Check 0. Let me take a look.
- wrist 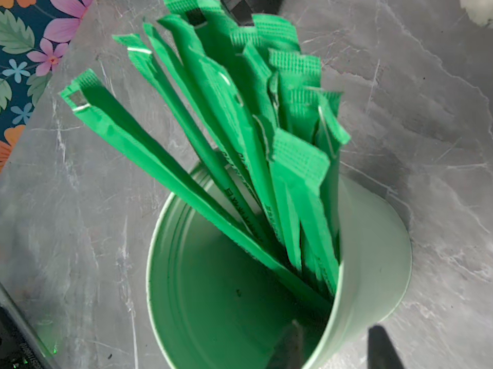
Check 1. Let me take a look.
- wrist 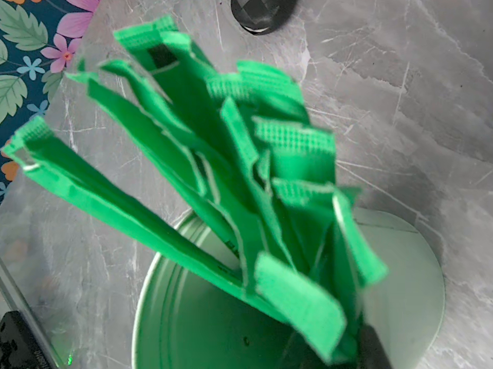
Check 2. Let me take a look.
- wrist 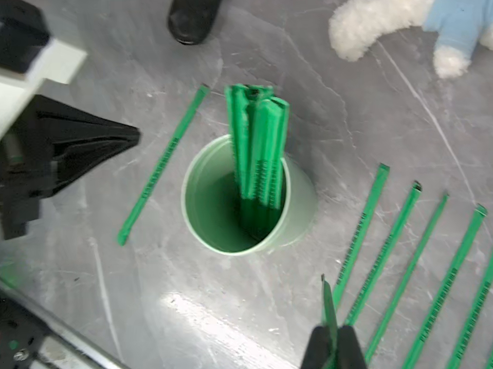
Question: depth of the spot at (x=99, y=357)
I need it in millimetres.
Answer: 528 mm

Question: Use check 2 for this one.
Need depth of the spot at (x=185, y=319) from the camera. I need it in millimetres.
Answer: 497 mm

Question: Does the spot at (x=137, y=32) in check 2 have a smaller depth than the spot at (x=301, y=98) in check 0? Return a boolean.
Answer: False

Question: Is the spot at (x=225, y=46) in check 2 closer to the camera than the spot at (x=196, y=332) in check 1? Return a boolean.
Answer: False

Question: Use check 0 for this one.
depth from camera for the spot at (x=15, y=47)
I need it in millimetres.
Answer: 617 mm

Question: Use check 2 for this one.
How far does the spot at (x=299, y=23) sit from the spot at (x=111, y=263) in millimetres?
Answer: 417 mm

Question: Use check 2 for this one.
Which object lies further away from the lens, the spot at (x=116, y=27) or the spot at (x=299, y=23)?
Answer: The spot at (x=116, y=27)

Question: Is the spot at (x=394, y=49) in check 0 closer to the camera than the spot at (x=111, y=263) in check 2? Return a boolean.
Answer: True

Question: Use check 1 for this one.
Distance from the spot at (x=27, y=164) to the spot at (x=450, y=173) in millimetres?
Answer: 233 mm

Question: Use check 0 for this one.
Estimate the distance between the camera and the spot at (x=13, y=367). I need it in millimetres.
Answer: 463 mm

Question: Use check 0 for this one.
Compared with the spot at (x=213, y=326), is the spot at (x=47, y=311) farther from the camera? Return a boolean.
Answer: True

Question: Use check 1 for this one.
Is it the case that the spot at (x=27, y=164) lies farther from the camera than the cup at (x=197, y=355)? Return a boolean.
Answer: False

